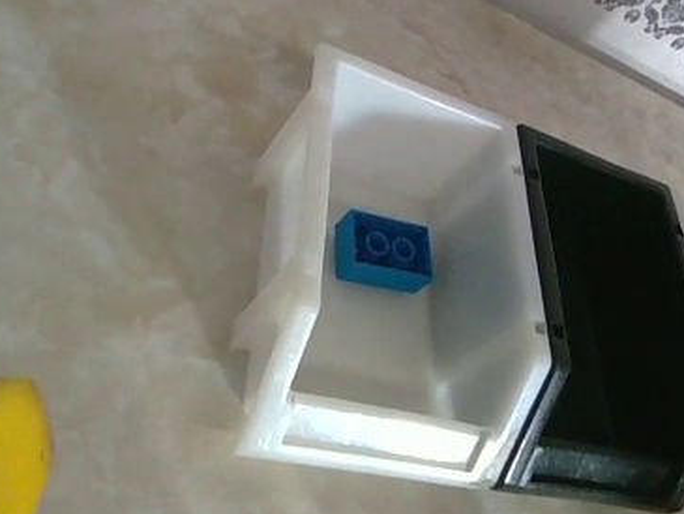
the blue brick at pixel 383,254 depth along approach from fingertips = 0.25 metres.
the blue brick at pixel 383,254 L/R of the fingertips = Left.
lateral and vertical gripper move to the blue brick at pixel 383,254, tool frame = Left: 0.02 metres / down: 0.14 metres.
